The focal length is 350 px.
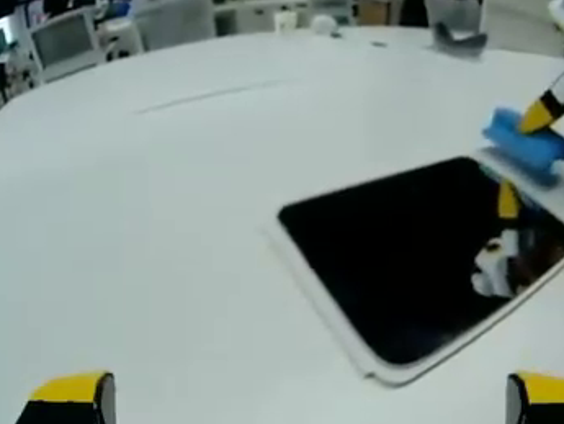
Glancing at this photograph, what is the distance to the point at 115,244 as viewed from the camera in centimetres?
27.1

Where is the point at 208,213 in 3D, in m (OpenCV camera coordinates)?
(-0.064, 0.001, 0.298)

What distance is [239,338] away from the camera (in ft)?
0.656

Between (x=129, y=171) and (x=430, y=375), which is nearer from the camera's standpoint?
(x=430, y=375)

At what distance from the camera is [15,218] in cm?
31.5

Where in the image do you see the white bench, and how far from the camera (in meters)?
(138, 233), 0.282 meters

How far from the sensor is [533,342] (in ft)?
0.566

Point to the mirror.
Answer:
[427, 256]

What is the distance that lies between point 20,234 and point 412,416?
383 mm

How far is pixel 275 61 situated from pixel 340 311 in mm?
658

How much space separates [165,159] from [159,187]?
0.199 ft

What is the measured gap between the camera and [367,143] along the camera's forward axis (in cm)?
38.8

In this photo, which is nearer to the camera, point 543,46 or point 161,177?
point 161,177

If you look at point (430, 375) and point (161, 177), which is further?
point (161, 177)

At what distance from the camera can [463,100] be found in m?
0.519

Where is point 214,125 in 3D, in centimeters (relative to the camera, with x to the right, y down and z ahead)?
(-9.0, -11.6, 45.0)

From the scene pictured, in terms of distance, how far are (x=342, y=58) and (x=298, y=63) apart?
114mm

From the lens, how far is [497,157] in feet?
1.179

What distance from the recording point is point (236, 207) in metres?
0.304
